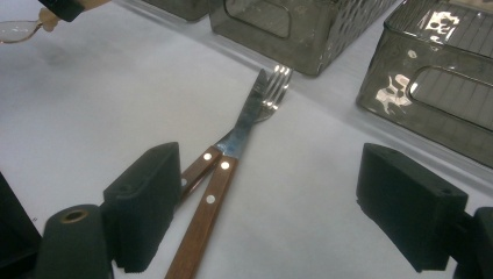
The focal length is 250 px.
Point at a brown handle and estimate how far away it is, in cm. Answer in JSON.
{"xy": [185, 264], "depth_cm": 14.6}
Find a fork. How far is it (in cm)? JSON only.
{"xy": [200, 166], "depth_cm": 18.6}
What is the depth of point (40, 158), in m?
0.21
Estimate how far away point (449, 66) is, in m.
0.16
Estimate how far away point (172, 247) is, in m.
0.16
